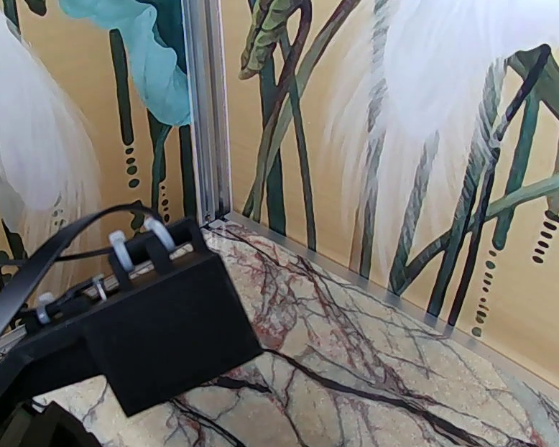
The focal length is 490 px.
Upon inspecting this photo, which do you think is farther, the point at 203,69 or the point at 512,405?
the point at 203,69

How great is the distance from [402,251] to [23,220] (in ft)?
1.388

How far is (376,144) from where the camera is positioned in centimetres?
49.3

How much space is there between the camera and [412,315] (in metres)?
0.512

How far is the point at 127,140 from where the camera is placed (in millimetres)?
563

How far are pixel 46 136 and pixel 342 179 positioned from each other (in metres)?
0.330

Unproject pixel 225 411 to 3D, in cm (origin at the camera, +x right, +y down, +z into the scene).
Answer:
(-4.3, 16.0, 39.0)

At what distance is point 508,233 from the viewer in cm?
42.3

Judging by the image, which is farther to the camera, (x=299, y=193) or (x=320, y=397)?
(x=299, y=193)

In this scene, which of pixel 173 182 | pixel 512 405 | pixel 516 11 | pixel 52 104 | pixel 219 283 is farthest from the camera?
pixel 173 182

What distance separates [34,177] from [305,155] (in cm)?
31.0

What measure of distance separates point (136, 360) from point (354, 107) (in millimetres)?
424

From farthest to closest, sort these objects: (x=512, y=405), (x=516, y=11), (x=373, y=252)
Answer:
(x=373, y=252) > (x=512, y=405) > (x=516, y=11)

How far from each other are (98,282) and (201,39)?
1.664 ft

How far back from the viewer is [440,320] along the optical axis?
20.09 inches

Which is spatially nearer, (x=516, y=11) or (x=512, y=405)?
(x=516, y=11)

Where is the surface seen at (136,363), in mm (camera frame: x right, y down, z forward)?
(-35, 35, 114)

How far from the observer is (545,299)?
0.414 m

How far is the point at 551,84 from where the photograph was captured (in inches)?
13.35

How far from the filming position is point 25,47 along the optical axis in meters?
0.416

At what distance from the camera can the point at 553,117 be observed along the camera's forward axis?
0.350 metres

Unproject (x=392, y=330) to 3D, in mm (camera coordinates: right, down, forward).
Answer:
(119, 107, 480)

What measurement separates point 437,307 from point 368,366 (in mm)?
127
